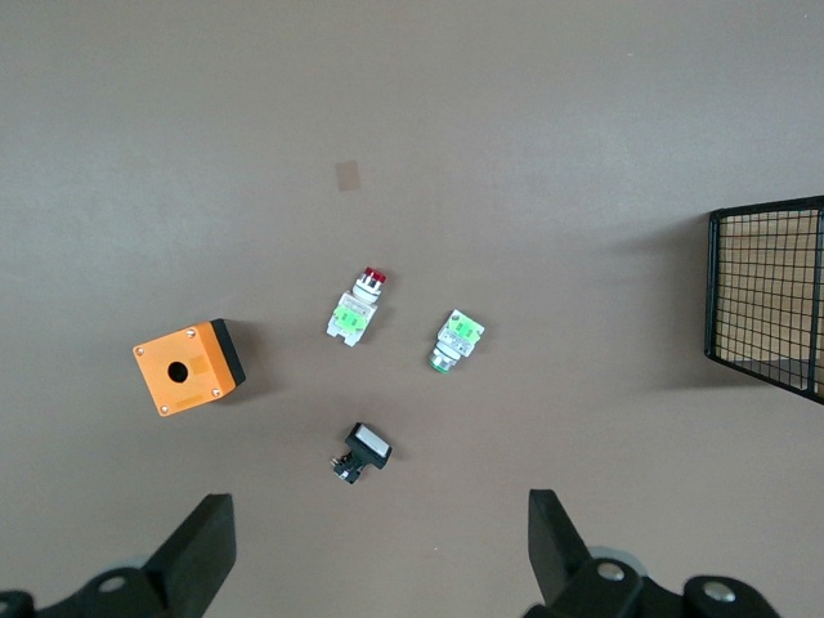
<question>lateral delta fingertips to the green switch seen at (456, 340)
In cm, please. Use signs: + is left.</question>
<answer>-5.2</answer>
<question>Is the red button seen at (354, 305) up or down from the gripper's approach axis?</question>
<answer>up</answer>
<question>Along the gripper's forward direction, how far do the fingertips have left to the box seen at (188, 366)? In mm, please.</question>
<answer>334</answer>
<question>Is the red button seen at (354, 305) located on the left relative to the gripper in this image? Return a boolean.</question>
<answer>True</answer>
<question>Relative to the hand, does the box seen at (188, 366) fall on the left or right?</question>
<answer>left</answer>
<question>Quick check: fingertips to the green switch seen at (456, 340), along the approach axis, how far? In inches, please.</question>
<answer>14.1</answer>
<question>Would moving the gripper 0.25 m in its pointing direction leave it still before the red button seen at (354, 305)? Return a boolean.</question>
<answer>True</answer>
